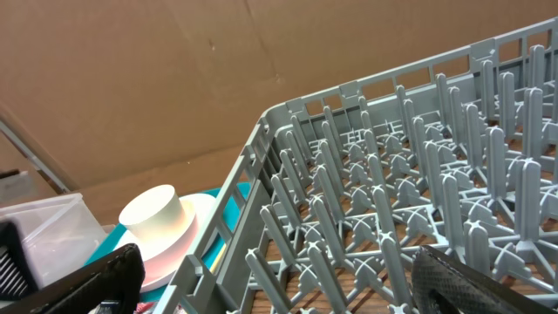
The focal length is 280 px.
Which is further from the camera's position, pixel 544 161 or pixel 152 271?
pixel 152 271

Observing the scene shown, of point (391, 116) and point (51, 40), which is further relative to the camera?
point (51, 40)

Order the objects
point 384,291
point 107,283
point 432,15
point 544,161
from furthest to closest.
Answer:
point 432,15 > point 544,161 > point 384,291 > point 107,283

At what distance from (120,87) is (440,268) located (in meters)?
0.759

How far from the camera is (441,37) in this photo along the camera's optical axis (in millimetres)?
496

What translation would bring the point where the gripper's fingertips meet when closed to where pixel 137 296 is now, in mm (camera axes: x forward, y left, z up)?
(-2, 46, -12)

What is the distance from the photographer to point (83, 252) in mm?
487

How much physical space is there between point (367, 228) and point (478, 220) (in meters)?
0.097

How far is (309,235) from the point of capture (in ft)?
1.014

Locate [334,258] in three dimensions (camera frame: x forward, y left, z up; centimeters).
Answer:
(28.1, -5.8, -10.2)

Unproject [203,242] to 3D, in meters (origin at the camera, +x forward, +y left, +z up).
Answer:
(0.257, 0.066, -0.078)

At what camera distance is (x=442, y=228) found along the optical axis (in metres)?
0.269

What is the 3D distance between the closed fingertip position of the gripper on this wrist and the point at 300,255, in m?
0.226

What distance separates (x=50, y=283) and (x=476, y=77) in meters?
0.715

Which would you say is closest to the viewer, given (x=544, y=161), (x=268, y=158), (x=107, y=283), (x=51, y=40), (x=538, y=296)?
(x=107, y=283)

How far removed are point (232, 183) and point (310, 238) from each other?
0.354 feet

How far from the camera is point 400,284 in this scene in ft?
0.691

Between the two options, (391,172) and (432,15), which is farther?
(432,15)

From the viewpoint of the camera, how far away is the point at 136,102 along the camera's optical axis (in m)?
0.693

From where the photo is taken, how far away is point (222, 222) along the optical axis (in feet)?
0.952

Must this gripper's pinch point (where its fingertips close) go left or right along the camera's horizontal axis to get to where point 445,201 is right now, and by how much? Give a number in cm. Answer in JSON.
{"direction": "right", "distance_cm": 13.5}

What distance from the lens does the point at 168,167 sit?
76.3 centimetres

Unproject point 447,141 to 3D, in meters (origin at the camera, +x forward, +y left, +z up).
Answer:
(0.380, -0.232, 0.019)

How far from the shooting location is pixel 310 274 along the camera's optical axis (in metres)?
0.262

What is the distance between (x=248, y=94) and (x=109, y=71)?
1.114 feet

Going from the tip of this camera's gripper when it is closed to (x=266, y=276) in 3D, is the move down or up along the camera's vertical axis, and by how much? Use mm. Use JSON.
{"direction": "down", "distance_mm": 65}

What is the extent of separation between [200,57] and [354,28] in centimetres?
31.7
